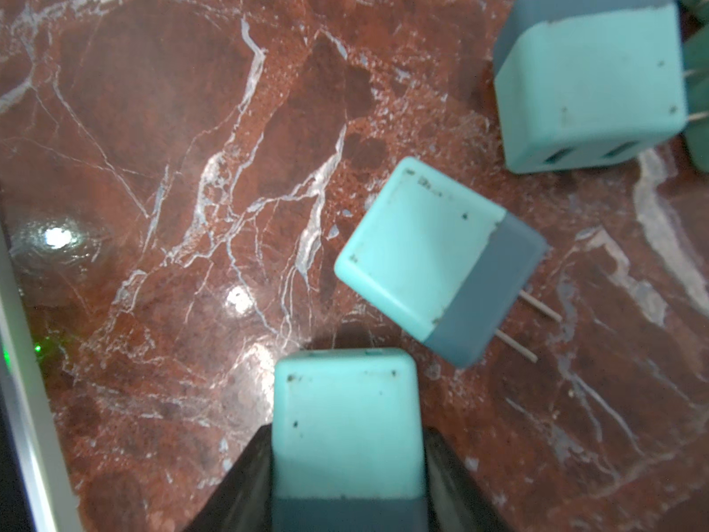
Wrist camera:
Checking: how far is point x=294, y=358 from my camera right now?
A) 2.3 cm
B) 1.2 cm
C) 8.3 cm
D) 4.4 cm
C)
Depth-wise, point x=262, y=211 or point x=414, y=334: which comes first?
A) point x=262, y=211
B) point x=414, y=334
B)
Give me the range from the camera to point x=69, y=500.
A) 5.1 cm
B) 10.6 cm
B)
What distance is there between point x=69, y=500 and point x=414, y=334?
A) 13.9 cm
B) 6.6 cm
A)
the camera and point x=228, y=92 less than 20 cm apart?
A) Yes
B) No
A)
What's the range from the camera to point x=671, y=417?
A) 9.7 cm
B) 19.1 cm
A)
